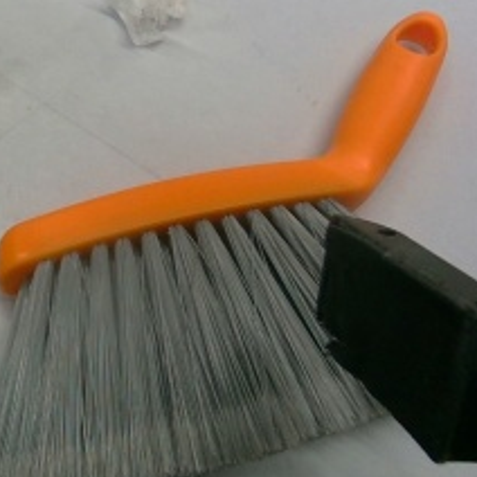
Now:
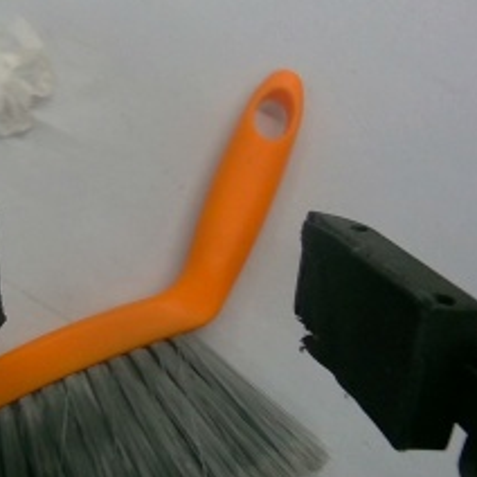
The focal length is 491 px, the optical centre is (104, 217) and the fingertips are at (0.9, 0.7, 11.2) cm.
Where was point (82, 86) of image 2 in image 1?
[213, 20]
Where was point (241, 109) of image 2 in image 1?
[381, 40]
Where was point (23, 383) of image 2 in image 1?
[127, 223]
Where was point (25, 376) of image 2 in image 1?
[132, 217]
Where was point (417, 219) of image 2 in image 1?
out of view
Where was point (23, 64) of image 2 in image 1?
out of view
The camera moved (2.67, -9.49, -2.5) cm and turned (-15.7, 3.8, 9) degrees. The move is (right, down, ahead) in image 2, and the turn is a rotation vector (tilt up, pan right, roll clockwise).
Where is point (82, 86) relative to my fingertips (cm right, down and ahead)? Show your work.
Match in image 1: (213, 20)
Lens distortion: small
Corrected for the turn = (213, 20) rotated by (15.7, -3.8, -9) degrees = (146, -172)
Shift in y = -172 - 86 = -258 px
Pixels from centre = -172 - 217 = -389 px
Depth = (focal length * move down - pixels from centre * move ahead) / shift = (491 * (-9.49) - (-389) * (-2.5)) / (-258) = (-4659.59 - 972.5) / (-258) = -5632.09 / (-258) = 21.8 cm
Right of the camera = (x - centre x) * depth / focal length = (82 - 104) * 21.8 / 491 = -1.0 cm
Down from the camera = (y - centre y) * depth / focal length = (86 - 217) * 21.8 / 491 = -5.8 cm
Offset = (right, down, depth) - fingertips = (-1.0, -5.8, 21.8) - (0.9, 0.7, 11.2) = (-1.9, -6.5, 10.6) cm
Between the fingers? no
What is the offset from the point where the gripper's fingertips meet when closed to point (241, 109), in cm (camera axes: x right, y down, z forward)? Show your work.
Match in image 1: (381, 40)
Lens distortion: small
Corrected for the turn = (381, 40) rotated by (15.7, -3.8, -9) degrees = (335, -170)
Shift in y = -170 - 109 = -279 px
Pixels from centre = -170 - 217 = -387 px
Depth = (focal length * move down - pixels from centre * move ahead) / shift = (491 * (-9.49) - (-387) * (-2.5)) / (-279) = (-4659.59 - 967.5) / (-279) = -5627.09 / (-279) = 20.2 cm
Right of the camera = (x - centre x) * depth / focal length = (241 - 104) * 20.2 / 491 = 5.6 cm
Down from the camera = (y - centre y) * depth / focal length = (109 - 217) * 20.2 / 491 = -4.4 cm
Offset = (right, down, depth) - fingertips = (5.6, -4.4, 20.2) - (0.9, 0.7, 11.2) = (4.7, -5.1, 9.0) cm
Between the fingers? no
